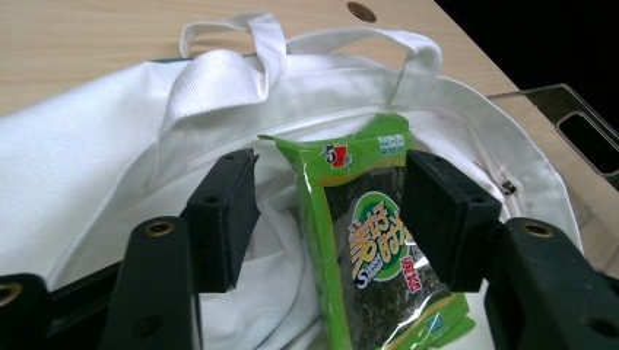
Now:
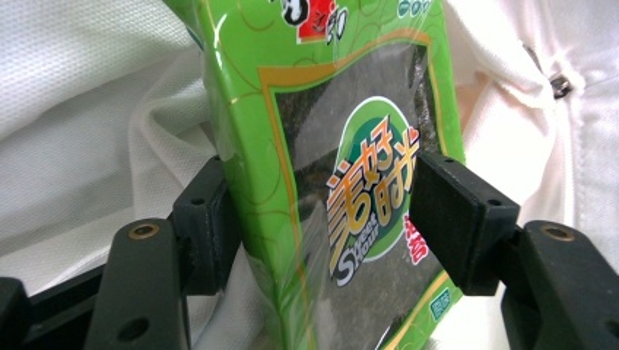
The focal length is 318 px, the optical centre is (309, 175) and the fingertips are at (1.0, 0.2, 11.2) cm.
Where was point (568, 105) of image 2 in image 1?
[517, 198]
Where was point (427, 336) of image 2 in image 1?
[425, 345]
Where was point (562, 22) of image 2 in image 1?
[497, 150]
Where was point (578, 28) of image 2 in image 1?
[506, 153]
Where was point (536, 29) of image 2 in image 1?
[484, 155]
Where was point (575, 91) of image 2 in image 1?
[518, 189]
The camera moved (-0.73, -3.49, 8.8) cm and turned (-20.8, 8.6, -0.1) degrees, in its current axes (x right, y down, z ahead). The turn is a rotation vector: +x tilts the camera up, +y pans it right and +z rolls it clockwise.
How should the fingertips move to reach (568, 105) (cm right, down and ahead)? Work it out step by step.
Same point in image 1: (517, 198)
Lens distortion: small
Corrected for the turn = (517, 198) rotated by (20.8, -8.6, 0.1) degrees = (461, 83)
Disparity in x = 461 − 568 = -107 px
Pixels from centre = 461 − 309 = 152 px
Depth = (focal length × move right − pixels from centre × move ahead) ÷ disparity = (318 × (-0.73) − 152 × 8.8) ÷ (-107) = (-232.14 − 1337.6) ÷ (-107) = -1569.74 ÷ (-107) = 14.7 cm
Right of the camera = (x − centre x) × depth ÷ focal length = (568 − 309) × 14.7 ÷ 318 = 12.0 cm
Down from the camera = (y − centre y) × depth ÷ focal length = (105 − 175) × 14.7 ÷ 318 = -3.2 cm
From the fingertips = (right, down, depth) − fingertips = (12.0, -3.2, 14.7) − (1.0, 0.2, 11.2) = (11.0, -3.4, 3.5) cm
Between the fingers? no
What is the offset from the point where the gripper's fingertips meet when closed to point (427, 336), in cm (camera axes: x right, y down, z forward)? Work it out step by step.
Same point in image 1: (425, 345)
Lens distortion: small
Corrected for the turn = (425, 345) rotated by (20.8, -8.6, 0.1) degrees = (363, 212)
Disparity in y = 212 − 336 = -124 px
Pixels from centre = 212 − 175 = 37 px
Depth = (focal length × move down − pixels from centre × move ahead) ÷ disparity = (318 × (-3.49) − 37 × 8.8) ÷ (-124) = (-1109.82 − 325.6) ÷ (-124) = -1435.42 ÷ (-124) = 11.6 cm
Right of the camera = (x − centre x) × depth ÷ focal length = (427 − 309) × 11.6 ÷ 318 = 4.3 cm
Down from the camera = (y − centre y) × depth ÷ focal length = (336 − 175) × 11.6 ÷ 318 = 5.9 cm
From the fingertips = (right, down, depth) − fingertips = (4.3, 5.9, 11.6) − (1.0, 0.2, 11.2) = (3.3, 5.7, 0.4) cm
Between the fingers? no
